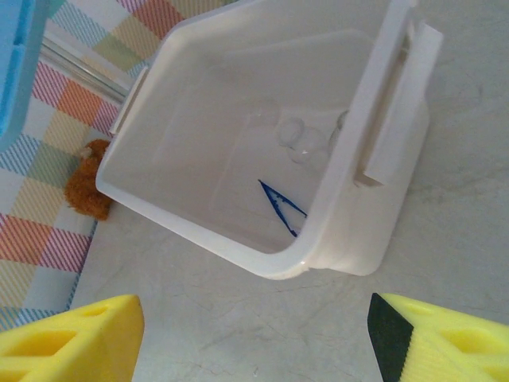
The axial distance from the jaws to the blue tweezers is 30.2 cm.
The distance separating the lid @ (24, 16) from the fingertips is 27.3 cm.
The blue tweezers is positioned to the gripper's right.
